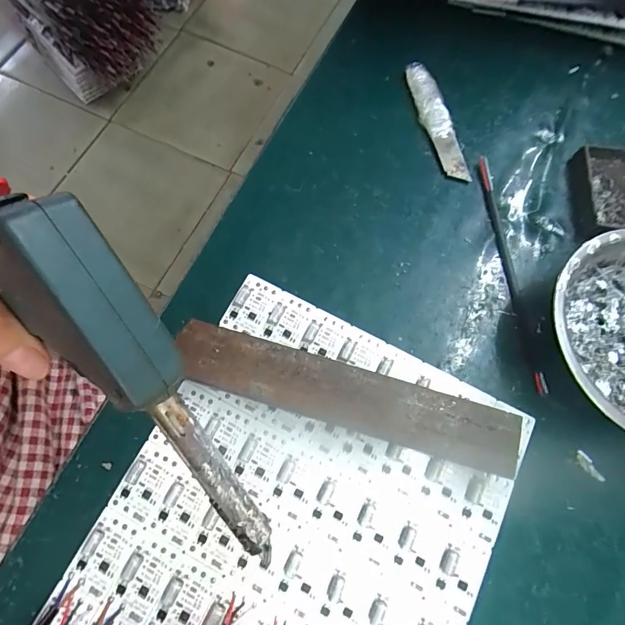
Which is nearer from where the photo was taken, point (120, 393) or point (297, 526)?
point (120, 393)

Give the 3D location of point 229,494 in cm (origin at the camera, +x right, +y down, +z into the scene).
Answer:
(-3.5, 7.7, 16.9)

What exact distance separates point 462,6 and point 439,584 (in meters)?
0.419

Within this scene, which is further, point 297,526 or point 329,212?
point 329,212

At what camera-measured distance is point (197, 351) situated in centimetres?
23.1

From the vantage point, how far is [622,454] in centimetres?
24.1

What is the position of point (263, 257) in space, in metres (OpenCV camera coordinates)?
(-0.033, -0.038, 0.272)

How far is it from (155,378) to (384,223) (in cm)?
19.4

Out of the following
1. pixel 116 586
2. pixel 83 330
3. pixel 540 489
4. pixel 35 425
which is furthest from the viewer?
pixel 35 425

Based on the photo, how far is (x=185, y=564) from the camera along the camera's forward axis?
21.7 centimetres

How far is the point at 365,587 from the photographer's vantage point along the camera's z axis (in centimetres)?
21.7

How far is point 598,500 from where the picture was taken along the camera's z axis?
0.774 feet

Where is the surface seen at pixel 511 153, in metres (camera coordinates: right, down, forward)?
(0.152, -0.121, 0.305)

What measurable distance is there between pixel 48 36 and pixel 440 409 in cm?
157.6

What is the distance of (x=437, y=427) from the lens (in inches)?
8.77

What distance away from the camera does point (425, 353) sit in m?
0.257

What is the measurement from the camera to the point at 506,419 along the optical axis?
0.735 ft

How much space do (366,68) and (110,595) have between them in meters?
0.394

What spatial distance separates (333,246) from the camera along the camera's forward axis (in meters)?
0.274

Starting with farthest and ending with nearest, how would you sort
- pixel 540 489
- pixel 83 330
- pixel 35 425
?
pixel 35 425, pixel 540 489, pixel 83 330

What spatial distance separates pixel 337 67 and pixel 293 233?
0.475 ft

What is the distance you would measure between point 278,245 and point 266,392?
0.341ft
